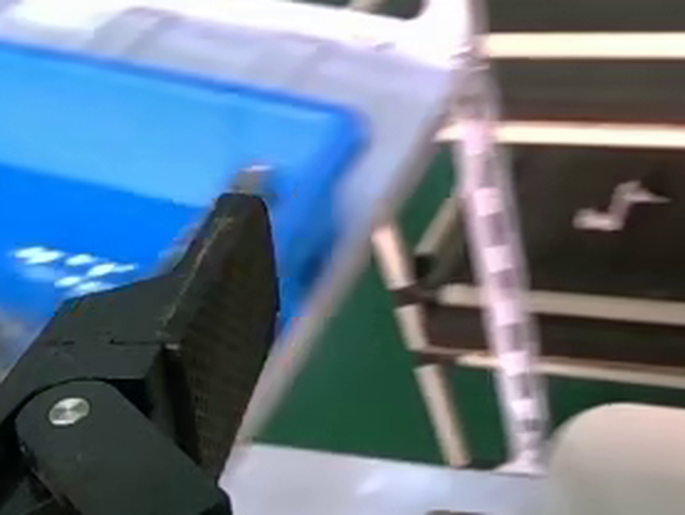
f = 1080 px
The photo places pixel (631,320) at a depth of 145.4 cm.
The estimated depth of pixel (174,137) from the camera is 55.4 cm.
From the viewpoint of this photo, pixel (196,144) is 55.1 cm away.
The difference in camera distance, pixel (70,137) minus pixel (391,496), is -31.4 cm.
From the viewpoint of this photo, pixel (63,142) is 59.3 cm away.
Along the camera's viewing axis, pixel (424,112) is 61.8 cm out.
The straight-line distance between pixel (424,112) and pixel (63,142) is 19.2 cm.
